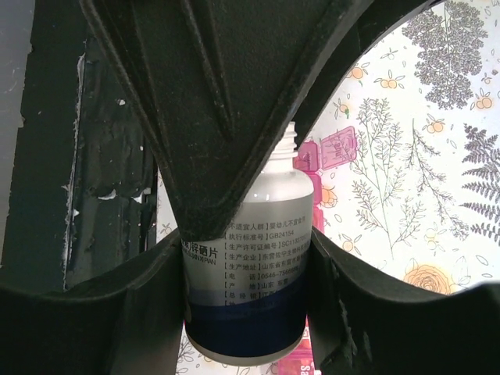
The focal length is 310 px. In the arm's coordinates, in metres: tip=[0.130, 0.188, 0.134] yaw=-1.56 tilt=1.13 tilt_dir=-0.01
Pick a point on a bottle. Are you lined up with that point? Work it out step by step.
Bottle: at (245, 276)
Going straight down, the gripper lands at: (247, 230)
Offset right in the picture ≈ -0.001 m
Offset up in the picture ≈ -0.021 m
Picture right, in the arm's axes = (cos(yaw), sin(yaw)) = (cos(-1.56), sin(-1.56)) = (0.011, -1.000)
Picture up, in the arm's axes = (-sin(yaw), cos(yaw)) = (1.000, 0.011)
Move = offset right * picture right + offset up * picture up = -0.001 * (0.011, -1.000) + (-0.021) * (1.000, 0.011) = (-0.021, 0.001) m
Target = tip + move = (0.130, 0.188) + (-0.021, 0.001) = (0.109, 0.189) m
Distance to move = sqrt((-0.021)^2 + 0.001^2) = 0.021 m
Lined up (within 0.02 m)? 0.021 >= 0.02, so no
